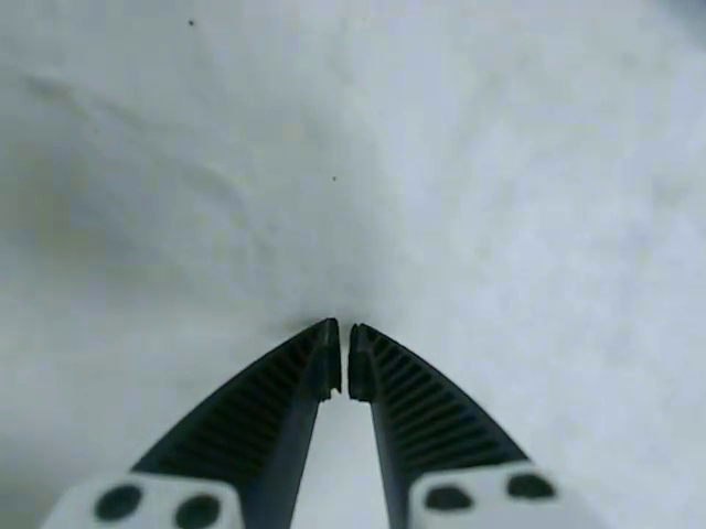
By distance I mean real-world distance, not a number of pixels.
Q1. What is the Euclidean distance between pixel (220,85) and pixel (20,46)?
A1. roughly 0.039 m

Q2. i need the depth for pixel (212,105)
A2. roughly 0.105 m

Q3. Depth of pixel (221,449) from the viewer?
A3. roughly 0.085 m

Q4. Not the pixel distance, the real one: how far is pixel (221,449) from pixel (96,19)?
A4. roughly 0.084 m

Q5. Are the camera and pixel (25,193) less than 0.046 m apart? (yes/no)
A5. no

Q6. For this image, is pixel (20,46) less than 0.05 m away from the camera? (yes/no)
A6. no

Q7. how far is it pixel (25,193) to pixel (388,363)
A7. roughly 0.089 m

